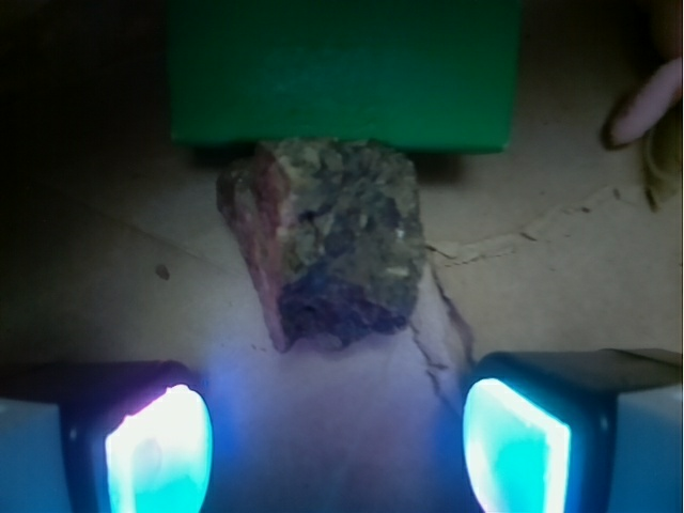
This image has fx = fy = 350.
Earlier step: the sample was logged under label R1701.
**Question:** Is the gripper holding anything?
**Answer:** No, the space between its two jaws looks empty.

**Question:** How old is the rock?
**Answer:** Can't tell from a photo.

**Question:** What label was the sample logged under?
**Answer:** R1701

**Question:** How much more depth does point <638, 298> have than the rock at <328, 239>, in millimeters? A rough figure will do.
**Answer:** I'd say 25 millimetres.

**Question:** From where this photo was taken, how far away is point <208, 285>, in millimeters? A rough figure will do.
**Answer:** It's 91 millimetres away.

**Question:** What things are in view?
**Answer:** A rough rock, a green box-like object, two glowing gripper jaws, and what looks like a fingertip at the right edge, on a pale, cracked surface.

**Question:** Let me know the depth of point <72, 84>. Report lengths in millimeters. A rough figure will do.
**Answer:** 97 millimetres from the camera.

